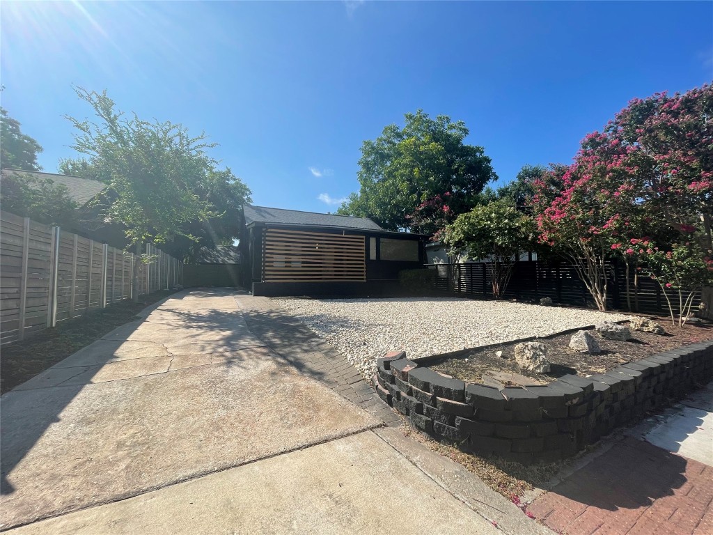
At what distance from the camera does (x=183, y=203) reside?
840 centimetres

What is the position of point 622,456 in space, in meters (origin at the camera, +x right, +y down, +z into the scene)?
(2.06, 1.47, 2.25)

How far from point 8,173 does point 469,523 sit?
1479 centimetres

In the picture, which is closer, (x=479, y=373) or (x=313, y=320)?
(x=479, y=373)

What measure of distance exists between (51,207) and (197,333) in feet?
31.1

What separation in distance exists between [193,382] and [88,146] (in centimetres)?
839

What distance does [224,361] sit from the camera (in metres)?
3.56

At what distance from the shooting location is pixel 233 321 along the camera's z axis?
19.3ft

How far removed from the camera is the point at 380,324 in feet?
18.6

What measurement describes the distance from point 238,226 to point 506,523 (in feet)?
82.6

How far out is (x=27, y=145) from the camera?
17750 millimetres

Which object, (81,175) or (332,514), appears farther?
(81,175)

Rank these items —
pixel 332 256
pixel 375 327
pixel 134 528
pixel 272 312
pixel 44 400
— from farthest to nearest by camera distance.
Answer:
1. pixel 332 256
2. pixel 272 312
3. pixel 375 327
4. pixel 44 400
5. pixel 134 528

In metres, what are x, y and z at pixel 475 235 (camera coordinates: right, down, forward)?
(4.14, -1.12, 10.06)

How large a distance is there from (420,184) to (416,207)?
1458 mm

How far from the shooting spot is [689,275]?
5277 millimetres

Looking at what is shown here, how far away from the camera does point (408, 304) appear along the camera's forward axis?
901 cm

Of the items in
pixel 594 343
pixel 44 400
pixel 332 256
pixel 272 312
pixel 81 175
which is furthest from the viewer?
pixel 81 175

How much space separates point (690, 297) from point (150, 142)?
12833 mm

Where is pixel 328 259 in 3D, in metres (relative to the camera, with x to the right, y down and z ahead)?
(-1.19, -0.34, 12.24)

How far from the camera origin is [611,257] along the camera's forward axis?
25.2 ft

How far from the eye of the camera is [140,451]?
6.31ft

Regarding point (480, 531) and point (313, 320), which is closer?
point (480, 531)
